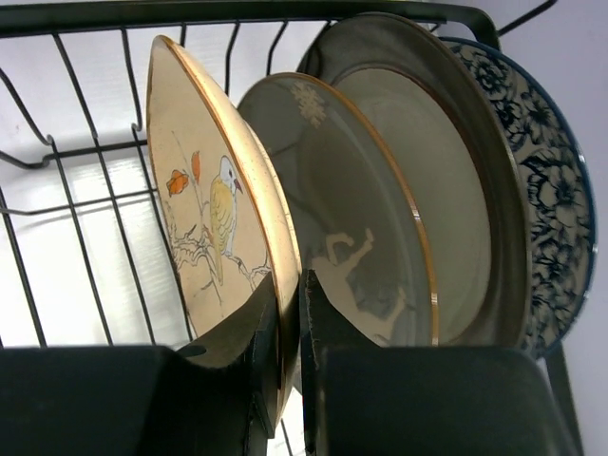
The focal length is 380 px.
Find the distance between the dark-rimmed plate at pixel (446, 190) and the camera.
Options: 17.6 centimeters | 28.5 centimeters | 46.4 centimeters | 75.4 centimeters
17.6 centimeters

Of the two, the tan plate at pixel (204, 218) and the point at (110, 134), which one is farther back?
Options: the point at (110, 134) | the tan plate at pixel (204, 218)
the point at (110, 134)

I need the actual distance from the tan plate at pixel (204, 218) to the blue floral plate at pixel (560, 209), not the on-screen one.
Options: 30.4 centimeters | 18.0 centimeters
18.0 centimeters

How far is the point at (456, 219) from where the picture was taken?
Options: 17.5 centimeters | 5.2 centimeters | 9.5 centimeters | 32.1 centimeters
17.5 centimeters

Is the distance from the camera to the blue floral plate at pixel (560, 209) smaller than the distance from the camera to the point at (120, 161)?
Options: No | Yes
Yes

